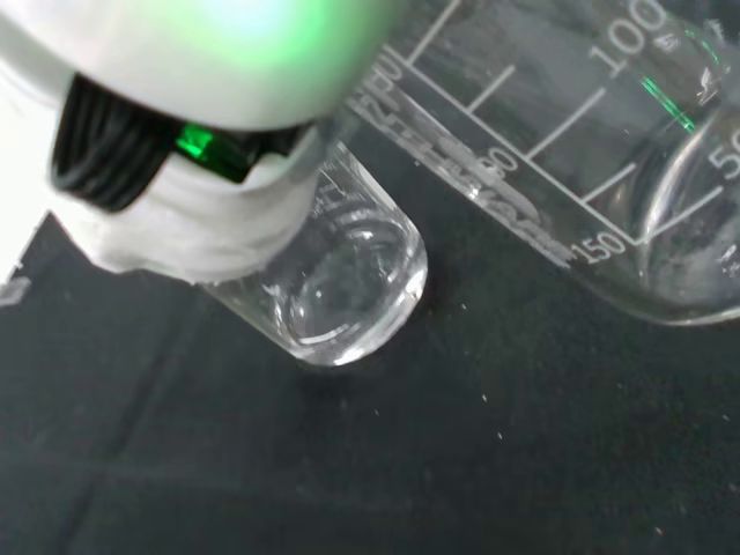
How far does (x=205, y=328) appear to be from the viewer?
301mm

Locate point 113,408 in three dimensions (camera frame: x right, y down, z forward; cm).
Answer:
(-11.1, 5.6, 30.5)

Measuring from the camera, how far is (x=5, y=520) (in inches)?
11.91

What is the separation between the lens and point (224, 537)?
22.4 centimetres

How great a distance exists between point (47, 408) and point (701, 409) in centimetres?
29.0

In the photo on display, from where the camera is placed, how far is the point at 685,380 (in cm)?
16.9

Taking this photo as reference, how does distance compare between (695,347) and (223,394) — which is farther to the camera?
(223,394)

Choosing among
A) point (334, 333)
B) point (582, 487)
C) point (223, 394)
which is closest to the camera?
point (582, 487)

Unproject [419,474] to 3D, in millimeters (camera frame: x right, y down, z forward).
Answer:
(13, 54, 196)

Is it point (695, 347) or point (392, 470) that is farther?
point (392, 470)

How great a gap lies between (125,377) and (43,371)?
0.248 ft

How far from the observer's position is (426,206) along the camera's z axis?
265mm

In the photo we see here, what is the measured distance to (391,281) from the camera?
8.94 inches

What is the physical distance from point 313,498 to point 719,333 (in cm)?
12.1

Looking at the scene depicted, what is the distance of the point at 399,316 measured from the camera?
0.230m

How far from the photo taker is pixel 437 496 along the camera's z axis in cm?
18.9

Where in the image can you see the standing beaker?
(347, 296)

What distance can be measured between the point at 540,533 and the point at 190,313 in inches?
7.74
